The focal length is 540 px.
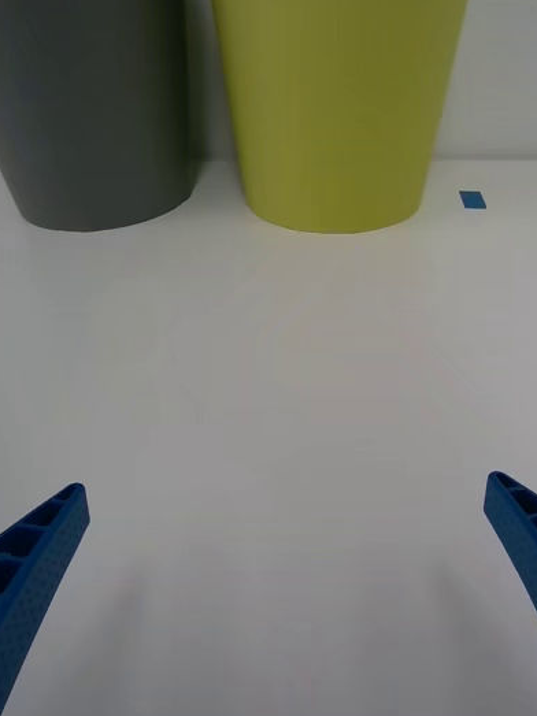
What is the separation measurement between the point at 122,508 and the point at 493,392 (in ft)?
0.62

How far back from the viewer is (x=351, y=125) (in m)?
0.36

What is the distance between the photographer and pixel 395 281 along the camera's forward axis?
1.182ft

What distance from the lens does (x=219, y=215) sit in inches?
17.89

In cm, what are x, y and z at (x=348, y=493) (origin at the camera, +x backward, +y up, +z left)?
(-23.1, -5.8, -3.4)

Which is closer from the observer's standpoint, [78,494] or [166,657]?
[78,494]

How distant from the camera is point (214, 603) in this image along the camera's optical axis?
0.20m

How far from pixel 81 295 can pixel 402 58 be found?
0.851 feet

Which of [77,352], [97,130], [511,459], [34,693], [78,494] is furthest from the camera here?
[97,130]

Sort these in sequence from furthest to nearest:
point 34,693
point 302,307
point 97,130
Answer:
point 97,130, point 302,307, point 34,693

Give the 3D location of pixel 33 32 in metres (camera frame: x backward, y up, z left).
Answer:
(-0.332, 0.205, 0.148)

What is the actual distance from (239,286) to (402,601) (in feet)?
0.75

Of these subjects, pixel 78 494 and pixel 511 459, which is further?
pixel 511 459

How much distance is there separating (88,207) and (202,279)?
0.13 meters

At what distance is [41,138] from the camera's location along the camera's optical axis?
38.6 cm

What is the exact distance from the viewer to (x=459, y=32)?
0.35 m

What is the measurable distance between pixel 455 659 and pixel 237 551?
0.09 meters

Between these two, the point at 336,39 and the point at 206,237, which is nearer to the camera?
the point at 336,39

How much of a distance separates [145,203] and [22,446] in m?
0.25

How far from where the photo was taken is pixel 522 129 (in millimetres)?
513

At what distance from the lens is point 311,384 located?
0.938 ft

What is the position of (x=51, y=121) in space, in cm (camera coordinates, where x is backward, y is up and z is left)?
(-37.5, 16.7, 15.3)

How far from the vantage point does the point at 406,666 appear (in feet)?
0.58
